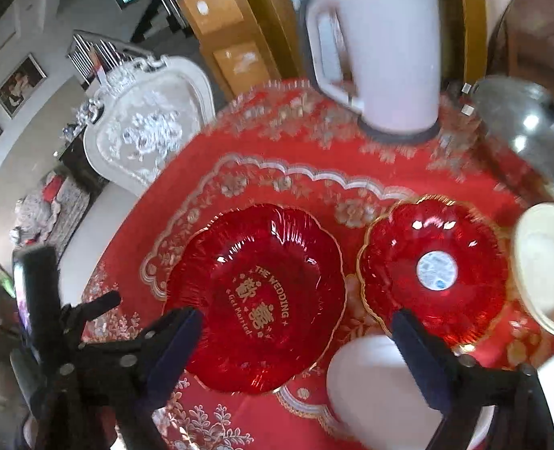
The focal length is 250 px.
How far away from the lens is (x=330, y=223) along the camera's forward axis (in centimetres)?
29.4

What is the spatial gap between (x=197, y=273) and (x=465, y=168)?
1.262 ft

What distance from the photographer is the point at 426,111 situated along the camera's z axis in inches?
10.96

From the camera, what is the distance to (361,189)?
1.005 feet

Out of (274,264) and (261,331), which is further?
(274,264)

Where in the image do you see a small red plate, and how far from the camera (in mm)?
(434,267), 217 mm

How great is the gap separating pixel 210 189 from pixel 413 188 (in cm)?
31.9

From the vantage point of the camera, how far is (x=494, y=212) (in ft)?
0.71

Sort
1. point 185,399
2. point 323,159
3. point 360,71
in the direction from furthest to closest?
1. point 323,159
2. point 360,71
3. point 185,399

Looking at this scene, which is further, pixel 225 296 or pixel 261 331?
pixel 225 296

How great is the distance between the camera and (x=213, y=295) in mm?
296

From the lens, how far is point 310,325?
0.23m

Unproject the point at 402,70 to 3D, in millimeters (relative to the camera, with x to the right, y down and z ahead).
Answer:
(151, -196, 236)

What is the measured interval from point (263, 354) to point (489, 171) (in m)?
0.38

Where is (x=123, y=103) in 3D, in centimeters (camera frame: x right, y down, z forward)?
(-51.2, -40.5, 63.3)

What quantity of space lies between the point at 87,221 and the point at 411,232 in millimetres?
3370

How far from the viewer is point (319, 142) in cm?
38.6

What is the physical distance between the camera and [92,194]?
2.63m
